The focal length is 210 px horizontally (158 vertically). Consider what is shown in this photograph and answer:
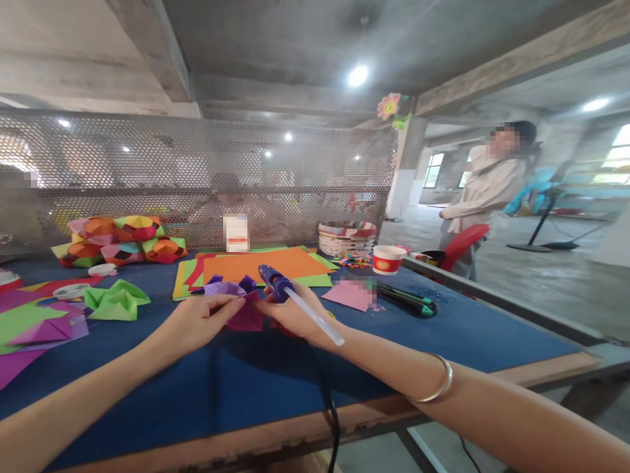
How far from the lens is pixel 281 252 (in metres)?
0.634

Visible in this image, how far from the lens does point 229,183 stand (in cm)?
127.2

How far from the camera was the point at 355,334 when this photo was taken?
9.41 inches

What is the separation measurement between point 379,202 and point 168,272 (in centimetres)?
75.1

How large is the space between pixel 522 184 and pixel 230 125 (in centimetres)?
564.8

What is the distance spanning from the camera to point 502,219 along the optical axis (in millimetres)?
1649

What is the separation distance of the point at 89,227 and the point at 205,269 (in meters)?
0.309

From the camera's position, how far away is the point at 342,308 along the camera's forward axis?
1.234ft

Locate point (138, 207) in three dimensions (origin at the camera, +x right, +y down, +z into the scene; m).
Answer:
(-2.238, -0.481, 2.291)

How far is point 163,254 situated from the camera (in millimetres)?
506

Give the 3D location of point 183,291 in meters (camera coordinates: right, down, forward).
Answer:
(-0.265, 0.147, 0.377)

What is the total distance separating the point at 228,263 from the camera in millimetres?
537

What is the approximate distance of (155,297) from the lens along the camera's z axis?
0.355 meters

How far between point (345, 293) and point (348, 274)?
0.104 meters

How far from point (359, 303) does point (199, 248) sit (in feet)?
1.744

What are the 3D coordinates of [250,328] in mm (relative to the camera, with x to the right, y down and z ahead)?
(-87, 164, 265)

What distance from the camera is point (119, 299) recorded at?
0.296 m

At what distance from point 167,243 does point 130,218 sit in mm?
119
